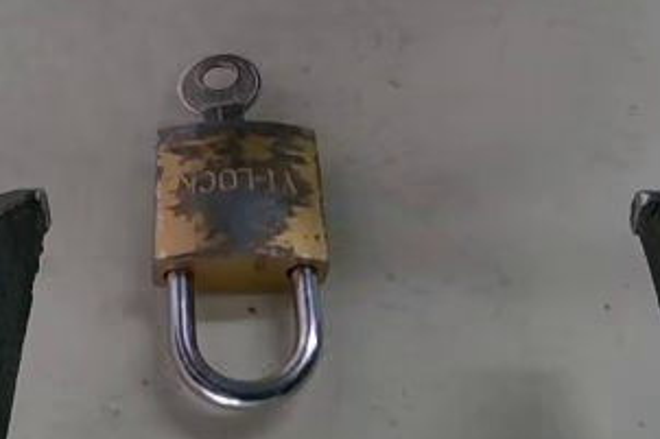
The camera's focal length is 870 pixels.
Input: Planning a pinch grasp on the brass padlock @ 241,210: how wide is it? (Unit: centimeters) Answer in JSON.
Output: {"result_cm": 2.3}
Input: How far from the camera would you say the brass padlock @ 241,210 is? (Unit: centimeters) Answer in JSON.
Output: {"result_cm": 11.6}
